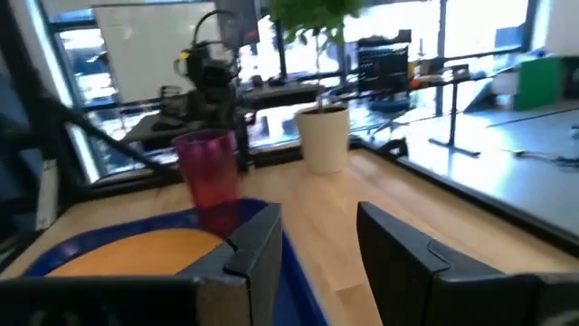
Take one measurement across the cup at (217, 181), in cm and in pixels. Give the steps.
Actual size ≈ 7.6 cm
Edges: (189, 190), (237, 176)
Size in pixels = sqrt((237 - 189)^2 + (190 - 176)^2) = 50 px
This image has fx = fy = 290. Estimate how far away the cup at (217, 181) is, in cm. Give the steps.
Distance = focal length * actual size / size in pixels = 290 * 7.6 / 50 = 44.1 cm
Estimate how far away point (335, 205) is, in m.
0.538
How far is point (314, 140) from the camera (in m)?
0.648
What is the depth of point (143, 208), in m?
0.607
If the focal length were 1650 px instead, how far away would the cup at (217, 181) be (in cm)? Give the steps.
Distance = focal length * actual size / size in pixels = 1650 * 7.6 / 50 = 250.8 cm
